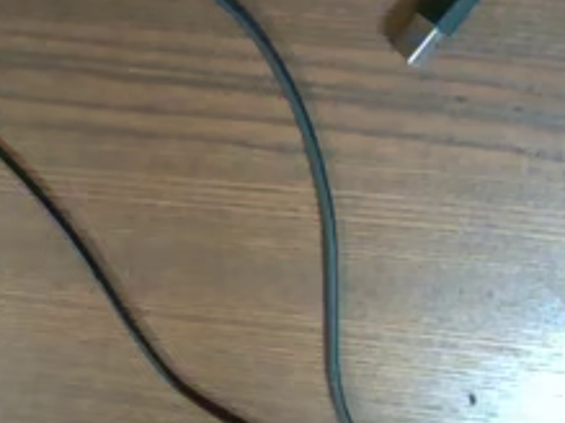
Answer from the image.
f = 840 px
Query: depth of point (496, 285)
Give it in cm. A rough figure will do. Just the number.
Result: 31
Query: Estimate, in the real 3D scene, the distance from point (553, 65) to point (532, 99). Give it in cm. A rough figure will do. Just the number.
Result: 1
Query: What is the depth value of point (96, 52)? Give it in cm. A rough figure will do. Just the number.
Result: 28
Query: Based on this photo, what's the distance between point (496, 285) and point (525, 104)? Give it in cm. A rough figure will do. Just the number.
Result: 6
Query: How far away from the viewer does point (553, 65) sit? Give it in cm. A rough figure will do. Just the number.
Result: 28
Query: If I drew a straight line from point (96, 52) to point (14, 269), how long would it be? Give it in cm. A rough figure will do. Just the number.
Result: 9
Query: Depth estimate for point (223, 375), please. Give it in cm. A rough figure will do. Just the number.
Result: 32
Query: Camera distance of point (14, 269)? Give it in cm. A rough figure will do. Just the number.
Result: 31
